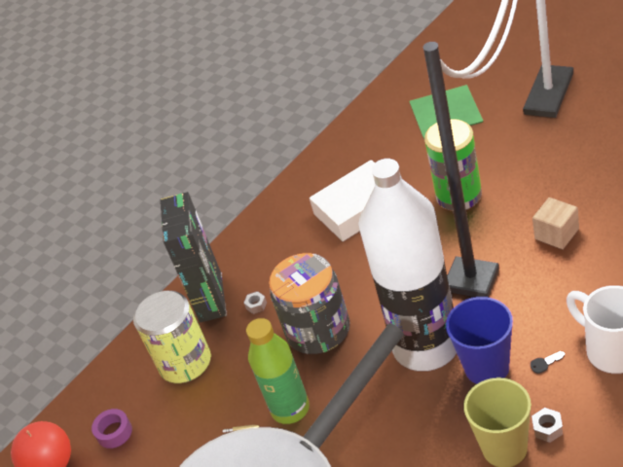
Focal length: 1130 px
Operator: How far does the key at pixel (544, 363) lie from the point of view of this shot (m)? Tell me briefly.
Robot: About 1.39 m.
Operator: How far off is the nut at pixel (544, 418) from whoever took this picture (m)? Answer in a sentence.
Robot: It's roughly 1.33 m from the lens.
Operator: i need the depth for the cup at pixel (482, 330)
(in m) Answer in a sentence.
Robot: The camera is 1.41 m from the cup at pixel (482, 330).
Operator: Say which is nearer to the lens: the spot at pixel (456, 51) or the box at pixel (345, 201). Tell me briefly.
Robot: Should be the box at pixel (345, 201).
Operator: Is the spot at pixel (474, 162) nearer to the camera than the spot at pixel (42, 27), or the other way round? Answer in a sentence.
Robot: It looks like the spot at pixel (474, 162) is nearer.
Operator: Of the two, the spot at pixel (158, 378) and the spot at pixel (375, 114), which is closest to the camera? Tell me briefly.
Robot: The spot at pixel (158, 378), I think.
